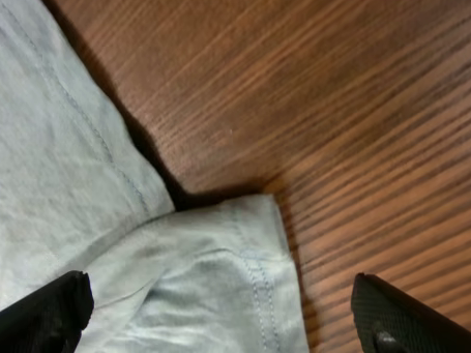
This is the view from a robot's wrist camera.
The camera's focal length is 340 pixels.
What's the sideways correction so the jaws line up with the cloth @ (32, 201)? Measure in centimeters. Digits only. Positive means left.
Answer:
+9.6
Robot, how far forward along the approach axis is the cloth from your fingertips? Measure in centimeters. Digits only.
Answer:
7.3
